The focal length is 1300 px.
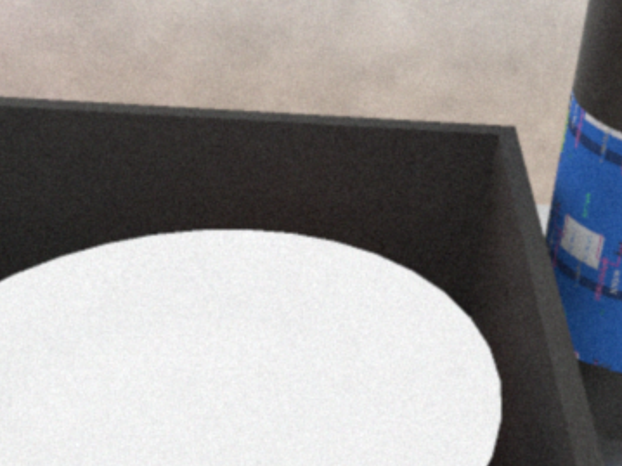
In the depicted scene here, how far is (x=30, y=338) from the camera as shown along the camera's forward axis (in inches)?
19.77

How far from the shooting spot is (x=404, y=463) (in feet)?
1.383

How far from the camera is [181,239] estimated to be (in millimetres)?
545

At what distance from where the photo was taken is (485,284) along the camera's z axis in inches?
24.04

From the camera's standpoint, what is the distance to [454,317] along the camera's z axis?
48.2cm

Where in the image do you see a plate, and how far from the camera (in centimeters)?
[174,442], 45.0 centimeters

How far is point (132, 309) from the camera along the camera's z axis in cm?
51.8

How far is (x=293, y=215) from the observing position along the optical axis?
0.625 m

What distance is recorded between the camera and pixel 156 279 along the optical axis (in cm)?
52.8
